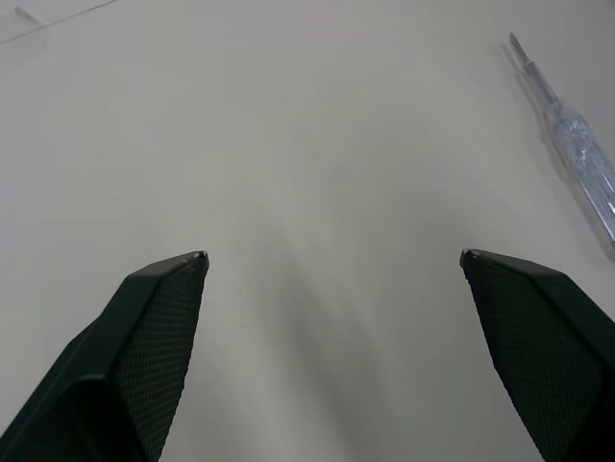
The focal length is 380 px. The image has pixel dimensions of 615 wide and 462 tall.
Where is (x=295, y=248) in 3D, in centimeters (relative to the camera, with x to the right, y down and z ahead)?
(-0.6, 0.8, 17.3)

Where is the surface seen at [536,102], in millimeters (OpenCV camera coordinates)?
(118, -67, 191)

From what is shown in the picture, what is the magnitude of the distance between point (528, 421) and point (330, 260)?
105 millimetres

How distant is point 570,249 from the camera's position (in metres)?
0.16

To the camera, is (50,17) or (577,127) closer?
(577,127)

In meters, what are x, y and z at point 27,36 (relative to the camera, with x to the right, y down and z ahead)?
(-0.186, -0.130, 0.247)

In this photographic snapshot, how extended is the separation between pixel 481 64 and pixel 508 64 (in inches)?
0.55

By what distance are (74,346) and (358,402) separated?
11.1 cm

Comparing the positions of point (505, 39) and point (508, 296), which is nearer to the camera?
point (508, 296)

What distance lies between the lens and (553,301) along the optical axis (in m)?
0.07

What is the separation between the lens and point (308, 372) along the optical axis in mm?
151

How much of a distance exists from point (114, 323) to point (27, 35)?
0.927ft

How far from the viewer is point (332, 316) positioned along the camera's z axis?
0.16m

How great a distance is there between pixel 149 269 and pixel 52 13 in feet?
0.89

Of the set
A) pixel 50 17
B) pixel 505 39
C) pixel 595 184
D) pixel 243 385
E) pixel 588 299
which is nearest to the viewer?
pixel 588 299

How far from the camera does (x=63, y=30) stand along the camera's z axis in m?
0.25

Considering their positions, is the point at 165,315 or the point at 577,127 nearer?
the point at 165,315

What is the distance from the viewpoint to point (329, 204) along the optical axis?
17.9 cm

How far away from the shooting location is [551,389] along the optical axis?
0.07 metres

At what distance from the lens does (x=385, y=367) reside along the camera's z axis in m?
0.15

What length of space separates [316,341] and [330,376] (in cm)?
1.5

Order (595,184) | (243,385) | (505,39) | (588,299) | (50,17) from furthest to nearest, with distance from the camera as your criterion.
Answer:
(50,17) > (505,39) > (595,184) > (243,385) > (588,299)

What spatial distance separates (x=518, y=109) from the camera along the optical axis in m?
0.19
